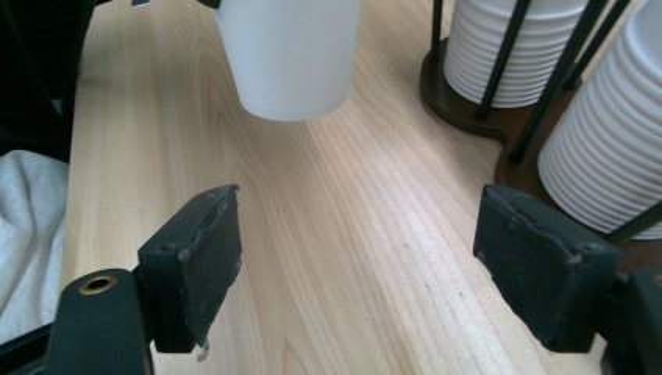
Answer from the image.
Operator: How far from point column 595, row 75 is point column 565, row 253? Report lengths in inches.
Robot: 4.9 inches
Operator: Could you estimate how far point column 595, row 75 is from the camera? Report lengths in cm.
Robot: 14.7 centimeters
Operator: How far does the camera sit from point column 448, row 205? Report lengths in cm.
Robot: 20.5 centimeters
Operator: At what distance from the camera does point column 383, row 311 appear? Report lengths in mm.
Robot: 178 millimeters
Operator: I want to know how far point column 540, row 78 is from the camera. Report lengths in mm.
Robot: 205 millimeters
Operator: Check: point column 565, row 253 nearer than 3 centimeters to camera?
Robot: no
